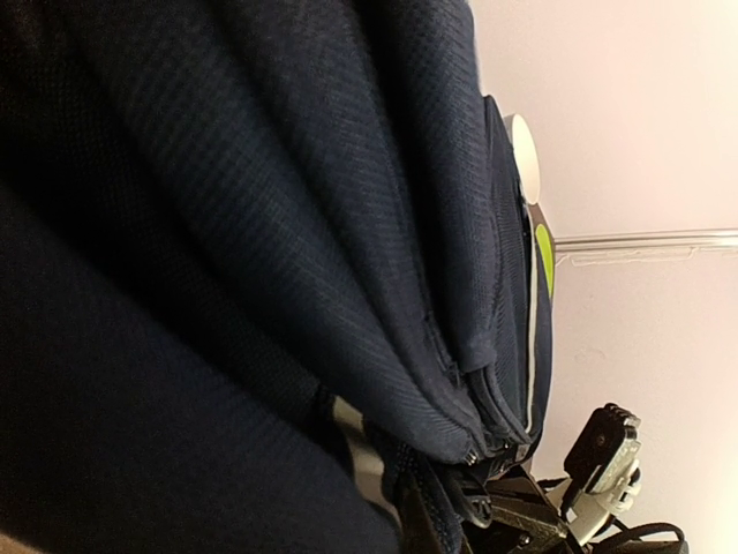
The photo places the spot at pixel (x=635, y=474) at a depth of 187 mm.
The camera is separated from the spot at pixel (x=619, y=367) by 733 mm.
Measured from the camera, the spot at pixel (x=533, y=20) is 404 mm away.
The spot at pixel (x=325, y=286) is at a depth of 71 mm.
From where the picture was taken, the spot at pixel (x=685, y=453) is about 571 mm away.
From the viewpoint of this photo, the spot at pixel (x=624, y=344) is 745 mm away.
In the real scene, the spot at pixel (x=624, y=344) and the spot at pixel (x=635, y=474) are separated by 681 mm, point to point.
